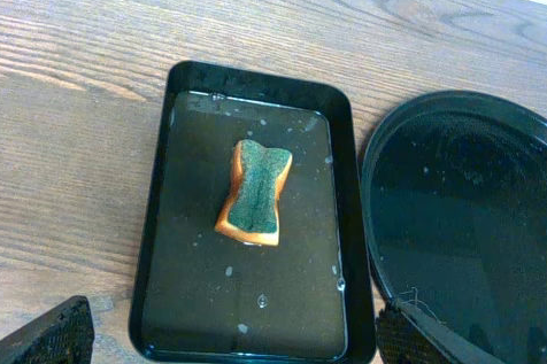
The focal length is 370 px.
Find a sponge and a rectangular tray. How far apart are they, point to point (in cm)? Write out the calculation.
Sponge: pixel (247, 223), depth ≈ 31.6 cm
Rectangular tray: pixel (239, 304), depth ≈ 31.1 cm
Gap across the image ≈ 6.8 cm
Depth gap = 31.6 - 31.1 = 0.5 cm
Total distance = √(gap across the image² + depth gap²) = √(6.8² + 0.5²) = 6.8 cm
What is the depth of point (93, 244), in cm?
31.0
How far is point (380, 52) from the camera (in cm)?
48.7
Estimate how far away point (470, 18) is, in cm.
56.3
